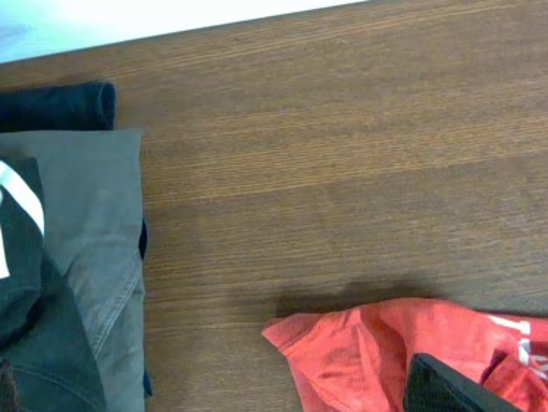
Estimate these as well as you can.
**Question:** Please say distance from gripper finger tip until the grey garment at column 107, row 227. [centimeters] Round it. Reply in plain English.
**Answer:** Approximately 23 cm.

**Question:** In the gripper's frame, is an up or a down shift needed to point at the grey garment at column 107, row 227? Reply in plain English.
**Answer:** You'd move down.

